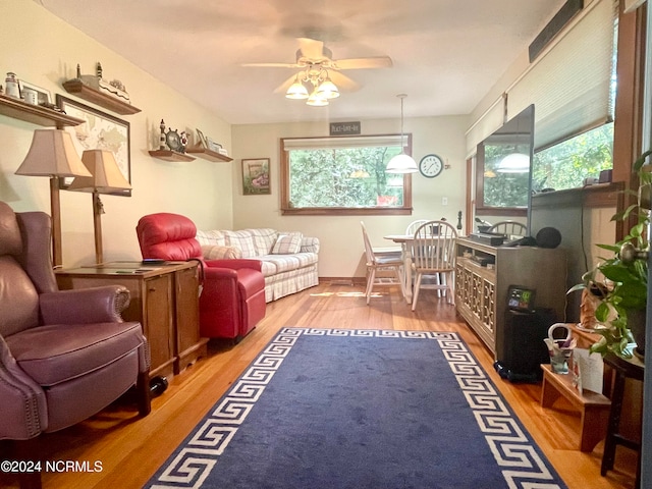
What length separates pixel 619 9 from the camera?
1849 millimetres

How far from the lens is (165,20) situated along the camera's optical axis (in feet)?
8.63

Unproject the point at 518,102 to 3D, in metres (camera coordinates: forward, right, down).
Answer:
(3.31, 1.72, -1.27)

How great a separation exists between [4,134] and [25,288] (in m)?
1.07

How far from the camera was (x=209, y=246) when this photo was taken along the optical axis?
143 inches

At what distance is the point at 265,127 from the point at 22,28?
3.43 meters

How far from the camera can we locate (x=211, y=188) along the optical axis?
16.6 feet

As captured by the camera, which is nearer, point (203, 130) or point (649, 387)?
point (649, 387)

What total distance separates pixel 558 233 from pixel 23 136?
11.3 feet

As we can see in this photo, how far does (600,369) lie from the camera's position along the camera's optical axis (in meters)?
1.57

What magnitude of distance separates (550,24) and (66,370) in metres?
3.44

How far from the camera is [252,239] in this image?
496 centimetres

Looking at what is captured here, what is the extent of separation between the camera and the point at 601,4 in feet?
6.63

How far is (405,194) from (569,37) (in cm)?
306

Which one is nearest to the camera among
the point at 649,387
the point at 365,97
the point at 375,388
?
the point at 649,387

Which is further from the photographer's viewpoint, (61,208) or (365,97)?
(365,97)

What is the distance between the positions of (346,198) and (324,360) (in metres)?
3.38

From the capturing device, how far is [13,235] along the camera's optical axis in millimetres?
1821

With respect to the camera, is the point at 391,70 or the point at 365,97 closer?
the point at 391,70

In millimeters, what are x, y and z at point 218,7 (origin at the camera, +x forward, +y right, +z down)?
(2453, -715, -1575)

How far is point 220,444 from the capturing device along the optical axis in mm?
1572

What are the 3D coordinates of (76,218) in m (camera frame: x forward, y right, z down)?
(2.79, -1.88, -0.20)

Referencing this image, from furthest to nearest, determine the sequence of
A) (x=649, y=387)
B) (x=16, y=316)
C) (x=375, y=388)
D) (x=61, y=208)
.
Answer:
(x=61, y=208) → (x=375, y=388) → (x=16, y=316) → (x=649, y=387)
